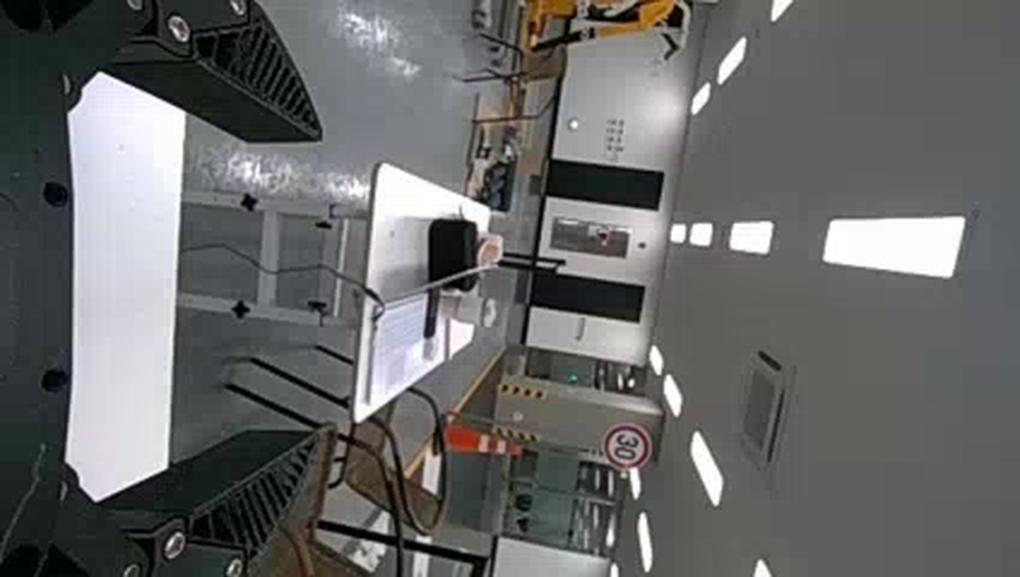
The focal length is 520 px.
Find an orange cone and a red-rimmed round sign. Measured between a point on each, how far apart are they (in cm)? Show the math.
Orange cone: at (479, 441), depth ≈ 479.1 cm
Red-rimmed round sign: at (626, 445), depth ≈ 482.0 cm
Gap in the image plane ≈ 135.9 cm
Depth gap = 482.0 - 479.1 = 2.9 cm
Distance = sqrt(gap in the image plane^2 + depth gap^2) = sqrt(135.9^2 + 2.9^2) = 135.9 cm
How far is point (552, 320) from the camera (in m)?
10.00
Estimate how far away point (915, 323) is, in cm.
243.3
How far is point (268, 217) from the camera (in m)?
1.30
